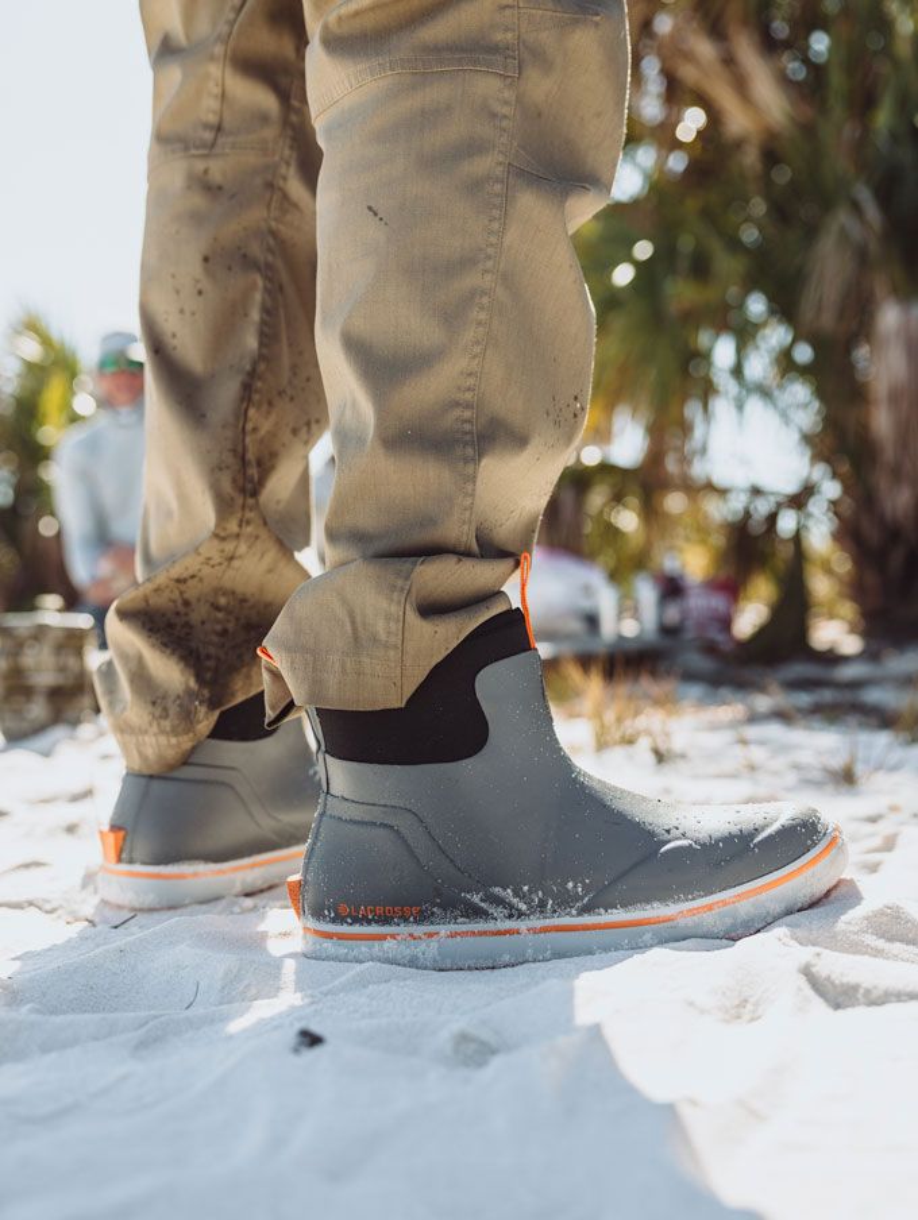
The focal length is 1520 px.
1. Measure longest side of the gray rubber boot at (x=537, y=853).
31.2 cm.
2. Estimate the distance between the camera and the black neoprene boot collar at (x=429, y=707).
87.3 cm.
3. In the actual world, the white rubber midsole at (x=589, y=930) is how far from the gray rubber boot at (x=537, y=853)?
5.2 cm.
